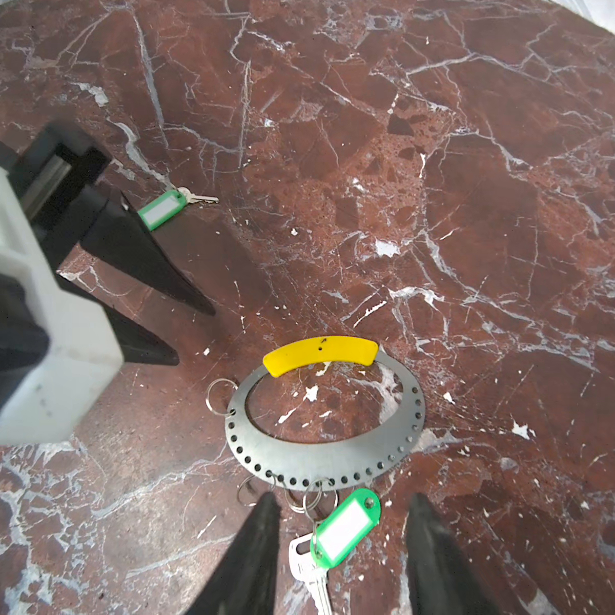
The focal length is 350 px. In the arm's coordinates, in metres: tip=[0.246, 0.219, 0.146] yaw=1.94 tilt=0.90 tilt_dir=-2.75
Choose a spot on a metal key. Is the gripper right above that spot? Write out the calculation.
Metal key: pixel (305, 569)
Going straight down, the gripper lands at: (340, 493)
Gap right in the picture ≈ -0.021 m
Gap up in the picture ≈ -0.038 m
Picture right, in the arm's axes = (cos(yaw), sin(yaw)) = (cos(1.94), sin(1.94)) = (-0.361, 0.933)
Picture up, in the arm's axes = (-sin(yaw), cos(yaw)) = (-0.933, -0.361)
Move = gap right × picture right + gap up × picture up = -0.021 × (-0.361, 0.933) + (-0.038) × (-0.933, -0.361) = (0.043, -0.006) m
New position = tip + move = (0.246, 0.219) + (0.043, -0.006) = (0.289, 0.213) m
Length of the move = √(0.043² + (-0.006)²) = 0.043 m
Lined up (within 0.02 m)? 0.043 ≥ 0.02, so no
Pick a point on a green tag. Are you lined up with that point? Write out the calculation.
Green tag: pixel (349, 524)
Going straight down, the gripper lands at: (340, 493)
Gap right in the picture ≈ 0.005 m
Gap up in the picture ≈ -0.016 m
Picture right, in the arm's axes = (cos(yaw), sin(yaw)) = (cos(1.94), sin(1.94)) = (-0.361, 0.933)
Picture up, in the arm's axes = (-sin(yaw), cos(yaw)) = (-0.933, -0.361)
Move = gap right × picture right + gap up × picture up = 0.005 × (-0.361, 0.933) + (-0.016) × (-0.933, -0.361) = (0.013, 0.010) m
New position = tip + move = (0.246, 0.219) + (0.013, 0.010) = (0.259, 0.229) m
Length of the move = √(0.013² + 0.010²) = 0.016 m
Lined up (within 0.02 m)? 0.016 < 0.02, so yes
